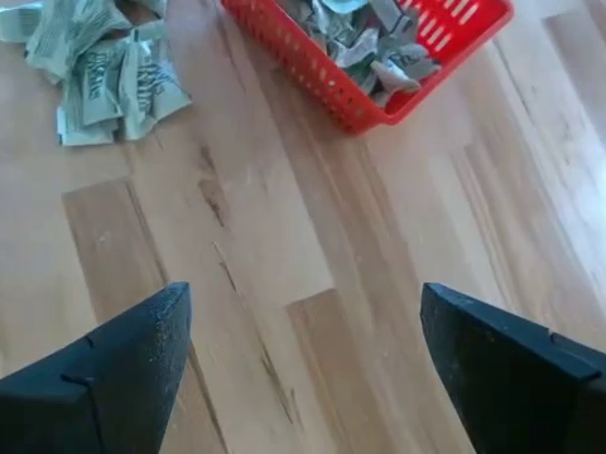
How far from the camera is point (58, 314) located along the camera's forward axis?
0.702 feet

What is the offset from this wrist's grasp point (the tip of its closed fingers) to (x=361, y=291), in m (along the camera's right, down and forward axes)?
(0.033, 0.020, 0.141)

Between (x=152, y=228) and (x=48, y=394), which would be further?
(x=152, y=228)

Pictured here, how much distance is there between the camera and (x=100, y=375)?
0.195 ft

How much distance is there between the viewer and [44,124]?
0.233m

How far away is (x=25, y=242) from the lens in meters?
0.218

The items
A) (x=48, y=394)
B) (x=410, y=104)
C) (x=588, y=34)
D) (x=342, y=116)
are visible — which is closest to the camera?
(x=48, y=394)

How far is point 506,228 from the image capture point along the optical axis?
0.280m

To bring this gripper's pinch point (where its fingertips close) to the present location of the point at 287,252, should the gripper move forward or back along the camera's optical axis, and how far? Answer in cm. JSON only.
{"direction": "forward", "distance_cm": 13.7}

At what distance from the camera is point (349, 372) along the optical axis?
240mm

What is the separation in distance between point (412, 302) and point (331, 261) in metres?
0.056

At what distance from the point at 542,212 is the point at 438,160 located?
0.260ft

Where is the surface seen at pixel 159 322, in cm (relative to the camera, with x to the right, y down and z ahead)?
(-2.9, 1.9, 8.1)

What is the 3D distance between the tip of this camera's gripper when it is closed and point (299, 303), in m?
0.135

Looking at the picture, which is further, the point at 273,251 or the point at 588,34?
the point at 588,34

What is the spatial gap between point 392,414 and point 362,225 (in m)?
0.112

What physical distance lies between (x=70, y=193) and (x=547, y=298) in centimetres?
30.3

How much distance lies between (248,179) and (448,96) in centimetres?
15.4

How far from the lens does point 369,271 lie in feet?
0.835

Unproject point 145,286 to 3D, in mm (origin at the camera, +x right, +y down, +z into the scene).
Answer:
(-89, 34, 226)

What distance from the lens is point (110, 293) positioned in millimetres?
222

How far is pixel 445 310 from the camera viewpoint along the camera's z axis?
0.096m

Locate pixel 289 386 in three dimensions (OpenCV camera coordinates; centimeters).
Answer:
(-0.8, 9.0, 23.2)

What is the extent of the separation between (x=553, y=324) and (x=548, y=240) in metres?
0.055

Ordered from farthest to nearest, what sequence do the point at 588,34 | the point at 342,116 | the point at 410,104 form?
the point at 588,34
the point at 342,116
the point at 410,104

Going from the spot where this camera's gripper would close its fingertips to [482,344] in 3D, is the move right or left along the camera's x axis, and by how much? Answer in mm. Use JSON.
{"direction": "right", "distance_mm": 33}

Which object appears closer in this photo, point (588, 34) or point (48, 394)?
point (48, 394)
